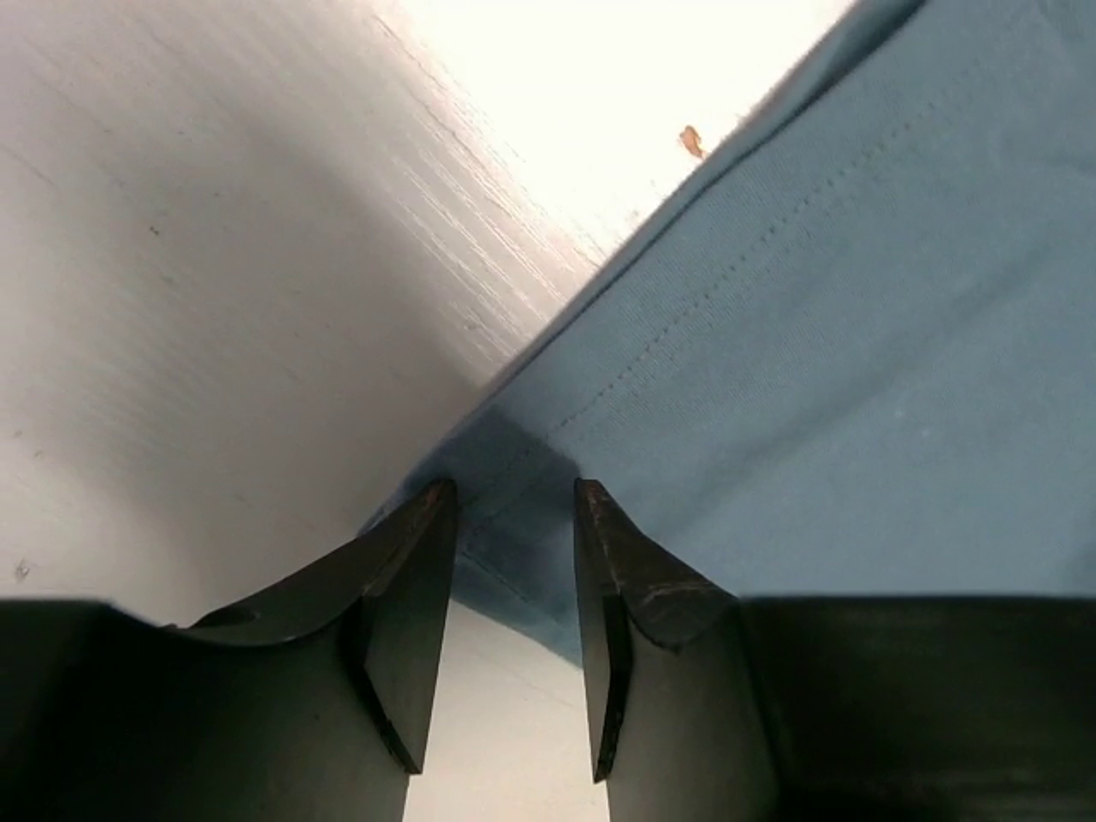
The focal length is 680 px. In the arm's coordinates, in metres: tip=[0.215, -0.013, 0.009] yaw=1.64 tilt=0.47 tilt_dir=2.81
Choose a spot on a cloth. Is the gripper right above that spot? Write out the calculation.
Cloth: at (824, 377)
Where the gripper would land: (508, 485)
Offset right in the image: about 0.073 m
Offset up in the image: about 0.022 m
Image right, in the arm's axes = (cos(yaw), sin(yaw)) = (cos(1.64), sin(1.64)) = (-0.069, 0.998)
Image up, in the arm's axes = (-sin(yaw), cos(yaw)) = (-0.998, -0.069)
Move = offset right * image right + offset up * image up = 0.073 * (-0.069, 0.998) + 0.022 * (-0.998, -0.069) = (-0.027, 0.071) m
Goal = tip + move = (0.215, -0.013) + (-0.027, 0.071) = (0.188, 0.058) m
Distance to move = sqrt((-0.027)^2 + 0.071^2) = 0.076 m
Lined up (within 0.02 m)? 0.076 >= 0.02, so no
